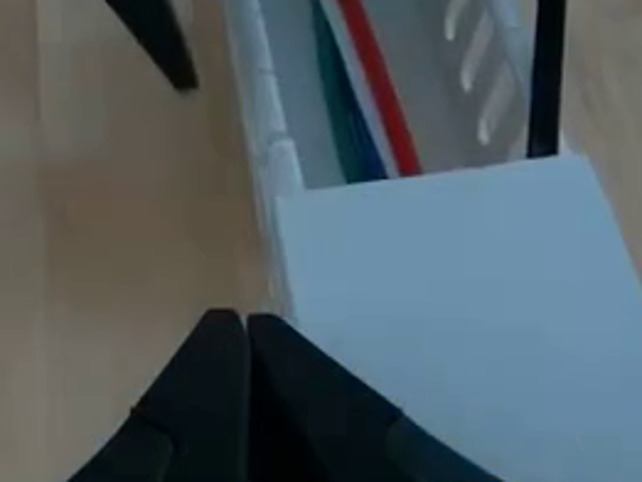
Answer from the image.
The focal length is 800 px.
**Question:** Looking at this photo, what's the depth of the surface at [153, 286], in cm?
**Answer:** Somewhere near 17.9cm.

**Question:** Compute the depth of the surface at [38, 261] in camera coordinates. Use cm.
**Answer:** Estimated at 17.8cm.

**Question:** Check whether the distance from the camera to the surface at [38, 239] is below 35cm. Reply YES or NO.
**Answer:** YES

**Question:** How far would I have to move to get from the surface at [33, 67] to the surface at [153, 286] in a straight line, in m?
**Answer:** My estimate is 0.072m.

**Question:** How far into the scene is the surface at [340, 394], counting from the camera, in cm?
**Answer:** 8.1cm.

